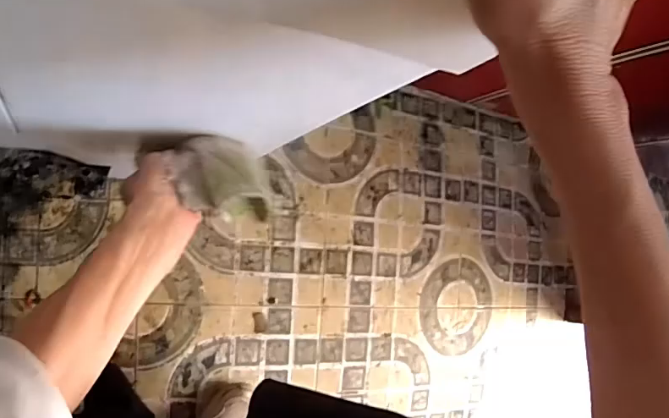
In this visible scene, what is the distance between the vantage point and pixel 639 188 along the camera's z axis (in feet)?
0.564

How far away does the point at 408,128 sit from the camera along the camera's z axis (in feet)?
3.204

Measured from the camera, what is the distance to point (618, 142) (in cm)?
17.1

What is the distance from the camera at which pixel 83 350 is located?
1.004ft

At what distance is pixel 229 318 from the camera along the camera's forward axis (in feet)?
2.552

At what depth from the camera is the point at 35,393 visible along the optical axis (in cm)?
25.0

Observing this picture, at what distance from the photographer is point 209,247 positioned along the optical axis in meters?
0.775

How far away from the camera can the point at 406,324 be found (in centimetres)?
94.3
